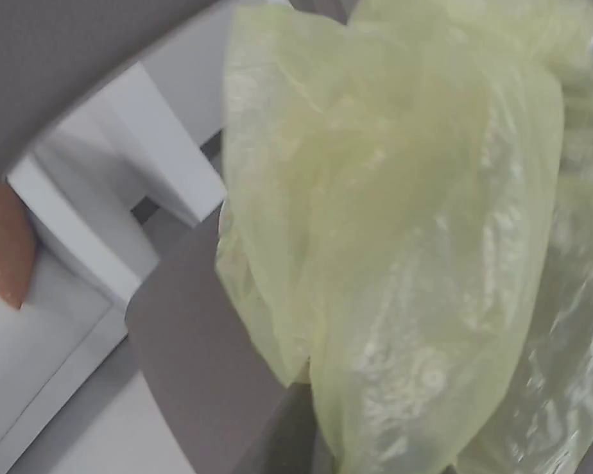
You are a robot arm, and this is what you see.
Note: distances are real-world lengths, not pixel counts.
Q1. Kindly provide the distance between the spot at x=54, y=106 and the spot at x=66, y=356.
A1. 72.9 centimeters

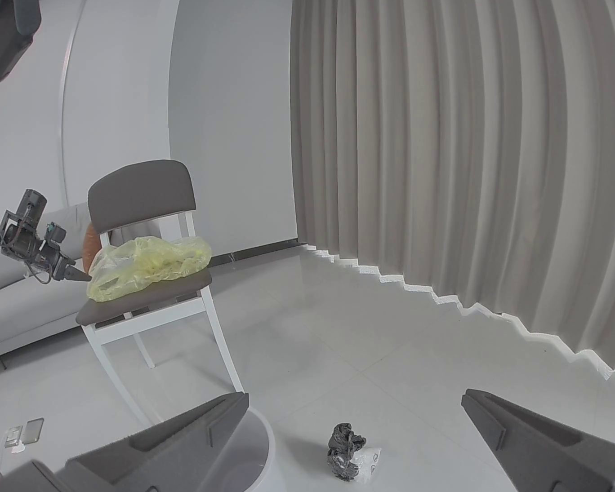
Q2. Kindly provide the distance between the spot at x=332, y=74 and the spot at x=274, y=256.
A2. 164.7 centimeters

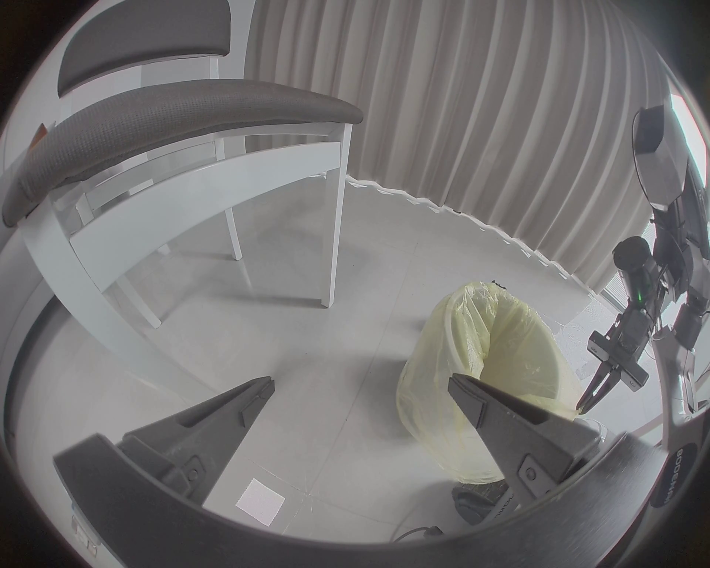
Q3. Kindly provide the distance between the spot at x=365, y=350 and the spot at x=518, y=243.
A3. 140.8 centimeters

